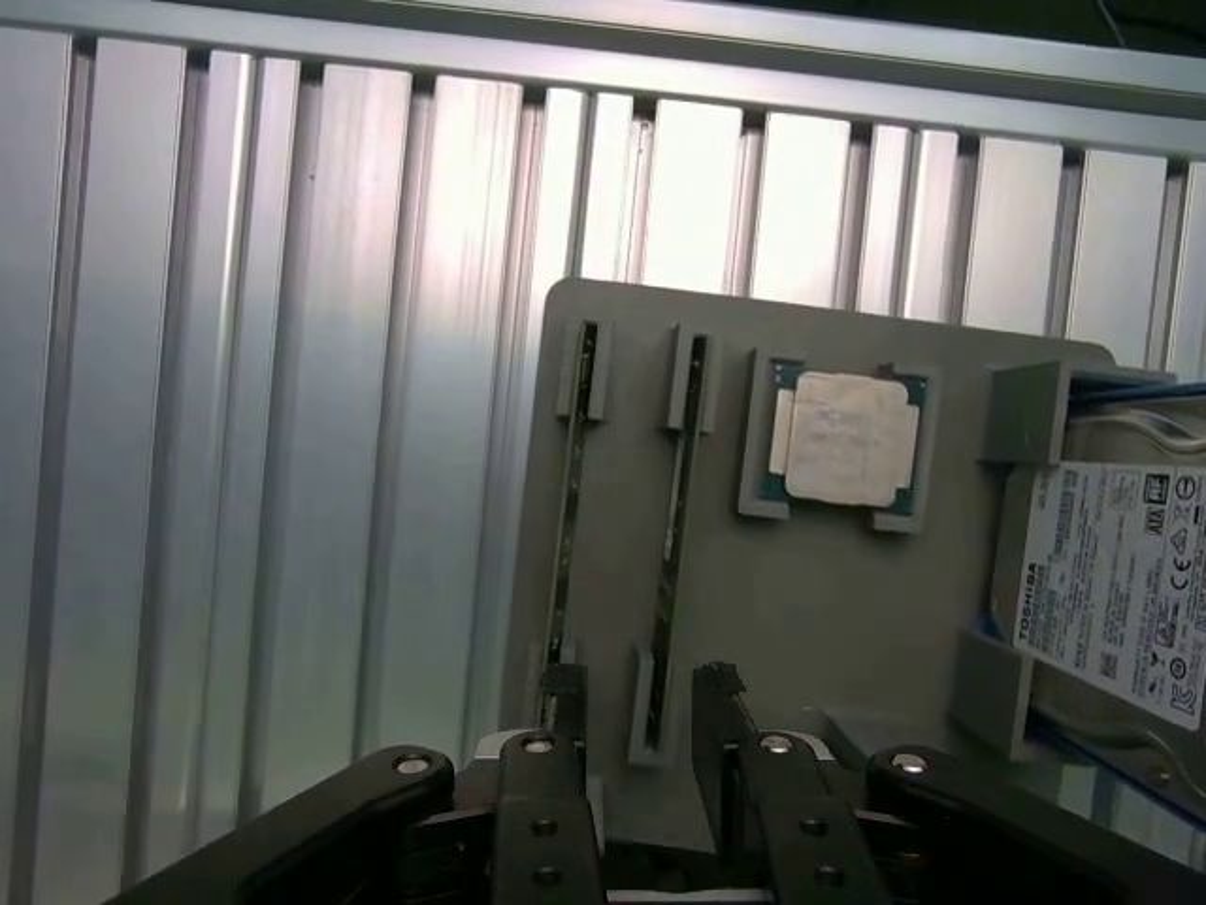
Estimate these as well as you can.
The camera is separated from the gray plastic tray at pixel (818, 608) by 263 millimeters.
